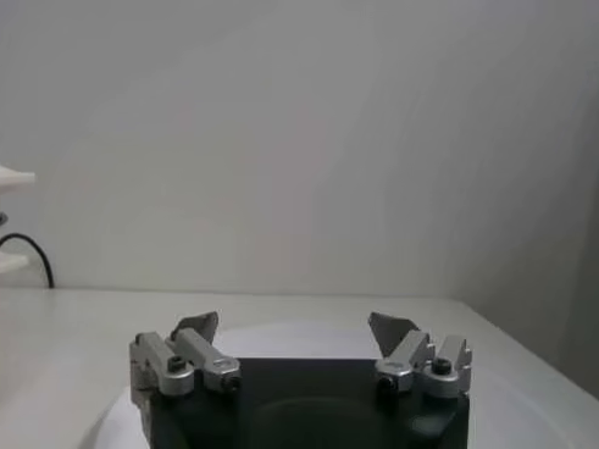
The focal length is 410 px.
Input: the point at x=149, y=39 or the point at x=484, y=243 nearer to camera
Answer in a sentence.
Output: Of the point at x=149, y=39 and the point at x=484, y=243, the lower depth value goes to the point at x=149, y=39.
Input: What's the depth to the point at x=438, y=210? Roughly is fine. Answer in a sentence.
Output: The camera sees the point at x=438, y=210 at a depth of 63 cm.
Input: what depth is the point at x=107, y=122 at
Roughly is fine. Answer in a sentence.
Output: The z-distance from the camera to the point at x=107, y=122 is 57 cm.
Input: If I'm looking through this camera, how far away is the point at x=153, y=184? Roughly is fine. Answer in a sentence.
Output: The camera sees the point at x=153, y=184 at a depth of 59 cm.
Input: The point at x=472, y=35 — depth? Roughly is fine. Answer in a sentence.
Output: From where the picture was taken, the point at x=472, y=35 is about 59 cm away.
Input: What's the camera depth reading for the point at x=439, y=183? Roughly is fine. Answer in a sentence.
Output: The point at x=439, y=183 appears at a camera distance of 62 cm.
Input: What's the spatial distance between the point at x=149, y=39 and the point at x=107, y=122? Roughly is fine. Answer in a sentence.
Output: Measured in 3D, the distance from the point at x=149, y=39 to the point at x=107, y=122 is 13 cm.
